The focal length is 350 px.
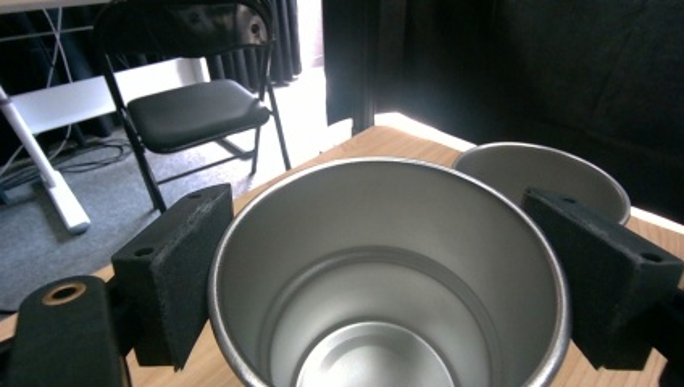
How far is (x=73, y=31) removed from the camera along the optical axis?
4.977 feet

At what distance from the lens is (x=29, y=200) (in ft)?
4.693

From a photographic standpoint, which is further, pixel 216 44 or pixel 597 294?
pixel 216 44

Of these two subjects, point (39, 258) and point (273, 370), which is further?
point (39, 258)

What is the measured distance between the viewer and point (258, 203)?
0.085 m

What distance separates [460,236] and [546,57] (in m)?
1.265

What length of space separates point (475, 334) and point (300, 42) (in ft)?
8.571

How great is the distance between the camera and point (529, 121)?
1.231 metres

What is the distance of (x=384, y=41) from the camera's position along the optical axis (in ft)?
4.580

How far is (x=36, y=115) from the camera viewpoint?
137.1cm

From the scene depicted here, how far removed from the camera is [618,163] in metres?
1.080

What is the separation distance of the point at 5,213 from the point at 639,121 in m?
2.223

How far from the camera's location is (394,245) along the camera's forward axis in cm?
10.8

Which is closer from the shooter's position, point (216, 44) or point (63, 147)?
point (216, 44)

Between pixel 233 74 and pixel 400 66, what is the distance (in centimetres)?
109.1

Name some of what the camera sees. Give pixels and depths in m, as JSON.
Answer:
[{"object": "steel cup", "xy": [387, 273], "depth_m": 0.112}]

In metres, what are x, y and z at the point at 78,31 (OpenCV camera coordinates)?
(-1.165, -0.718, 1.533)

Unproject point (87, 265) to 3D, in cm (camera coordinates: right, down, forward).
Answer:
(-84.5, 23.7, 115.4)
